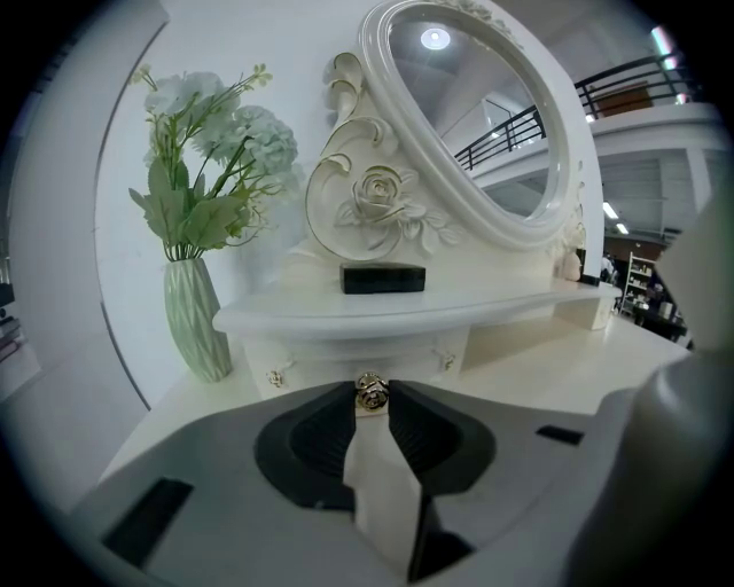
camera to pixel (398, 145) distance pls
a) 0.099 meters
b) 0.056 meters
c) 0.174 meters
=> c) 0.174 meters
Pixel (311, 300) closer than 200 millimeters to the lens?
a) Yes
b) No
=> a) Yes
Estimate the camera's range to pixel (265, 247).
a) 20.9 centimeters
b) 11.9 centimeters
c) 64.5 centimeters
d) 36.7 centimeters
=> a) 20.9 centimeters
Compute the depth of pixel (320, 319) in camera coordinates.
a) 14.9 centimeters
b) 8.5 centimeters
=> b) 8.5 centimeters
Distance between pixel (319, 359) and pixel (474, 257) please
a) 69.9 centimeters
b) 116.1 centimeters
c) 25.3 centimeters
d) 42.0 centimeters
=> c) 25.3 centimeters
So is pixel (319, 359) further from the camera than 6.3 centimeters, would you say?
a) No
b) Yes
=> b) Yes
